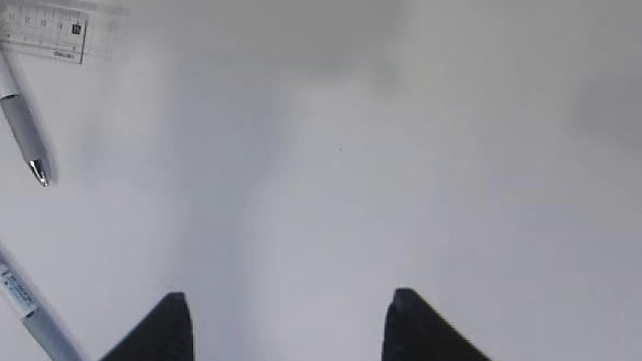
Operator: In the wrist cam view, is the ruler at (35, 24) up or down from where the gripper points, and by how much? Answer in cm. A rough figure will do.
Robot: Up by 3 cm
Operator: How much farther forward along the approach axis is the ruler at (35, 24) than the fingertips? Answer in cm. A rough figure will do.
Robot: Roughly 24 cm
Operator: Which way is the ruler at (35, 24) from the gripper, left or right?
Robot: Left
